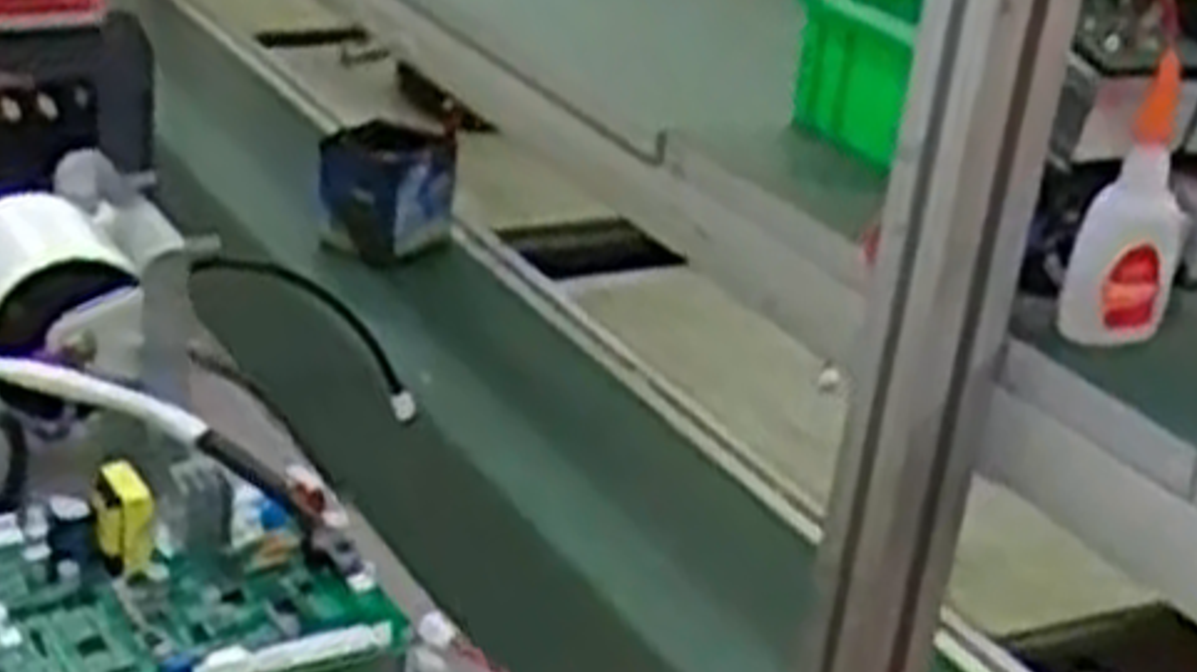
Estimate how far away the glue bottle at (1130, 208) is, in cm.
79.3
